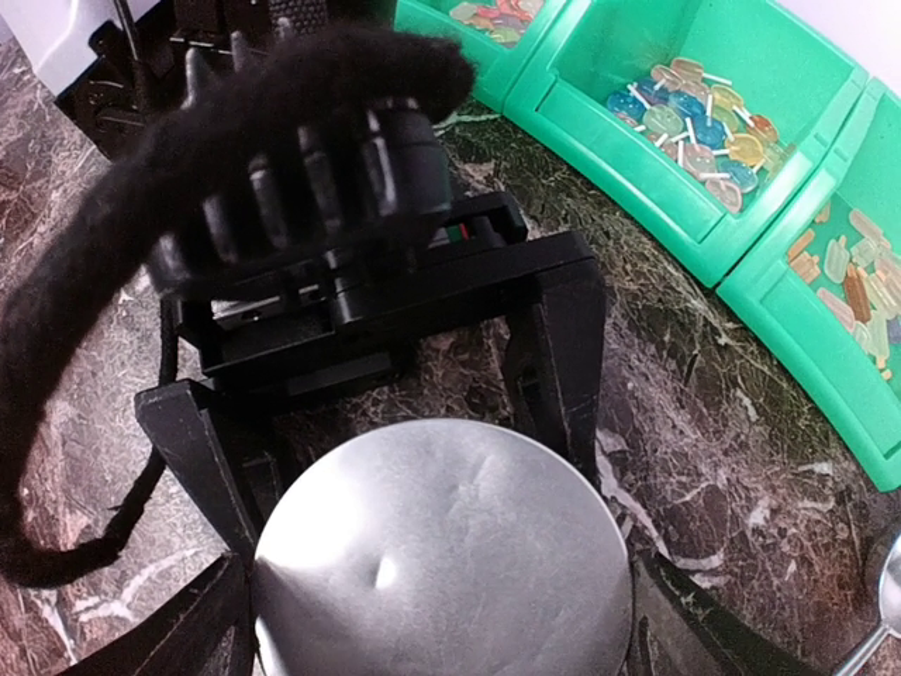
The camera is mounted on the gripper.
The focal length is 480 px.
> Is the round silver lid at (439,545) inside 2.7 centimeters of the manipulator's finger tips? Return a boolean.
true
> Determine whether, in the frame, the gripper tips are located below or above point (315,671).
above
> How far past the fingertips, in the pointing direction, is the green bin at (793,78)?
about 19.0 centimeters
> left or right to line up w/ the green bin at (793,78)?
right
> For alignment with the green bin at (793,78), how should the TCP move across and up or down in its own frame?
right by 21.1 centimeters, up by 13.9 centimeters
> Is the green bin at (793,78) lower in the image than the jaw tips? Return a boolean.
false
